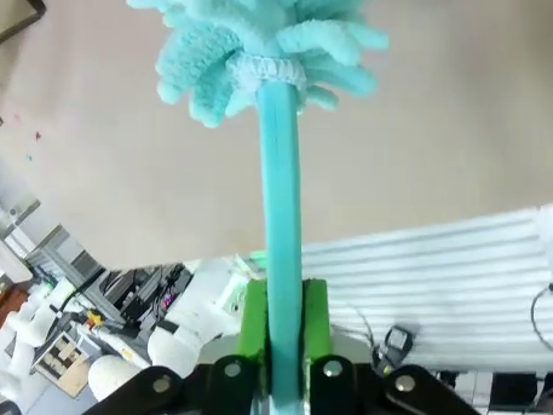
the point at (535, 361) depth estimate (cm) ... 62.5
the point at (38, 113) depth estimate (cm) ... 60.6
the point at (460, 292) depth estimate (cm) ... 61.4
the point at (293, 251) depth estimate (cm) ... 11.5
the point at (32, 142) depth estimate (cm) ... 70.0
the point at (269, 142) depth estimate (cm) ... 11.0
